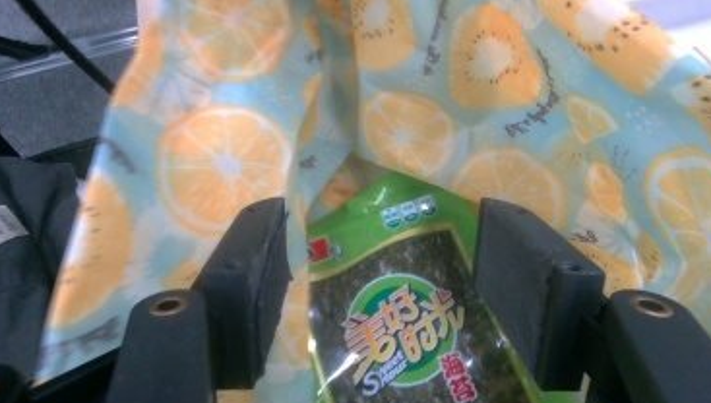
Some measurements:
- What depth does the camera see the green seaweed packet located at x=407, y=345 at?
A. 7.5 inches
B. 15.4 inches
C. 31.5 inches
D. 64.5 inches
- A. 7.5 inches
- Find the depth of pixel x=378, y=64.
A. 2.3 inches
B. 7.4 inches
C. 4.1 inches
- B. 7.4 inches
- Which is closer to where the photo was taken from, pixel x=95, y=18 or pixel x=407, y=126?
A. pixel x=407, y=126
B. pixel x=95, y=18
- A. pixel x=407, y=126
